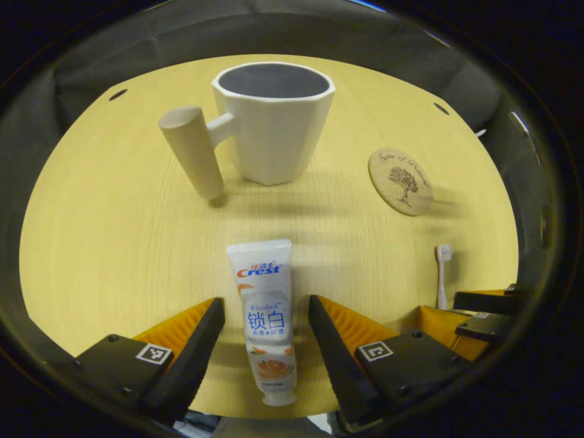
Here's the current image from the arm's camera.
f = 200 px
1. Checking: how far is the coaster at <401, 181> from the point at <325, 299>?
17.3 centimetres or so.
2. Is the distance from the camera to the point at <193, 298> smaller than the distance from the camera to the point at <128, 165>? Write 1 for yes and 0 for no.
1
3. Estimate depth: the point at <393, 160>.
Estimated at 21.5 centimetres.
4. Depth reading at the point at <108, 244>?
The depth is 13.6 centimetres.
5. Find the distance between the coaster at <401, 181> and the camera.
I'd estimate 20.4 centimetres.
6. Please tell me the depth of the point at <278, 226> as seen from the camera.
The point at <278, 226> sits about 16.9 centimetres away.
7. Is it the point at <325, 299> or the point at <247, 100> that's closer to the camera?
The point at <247, 100> is in front.
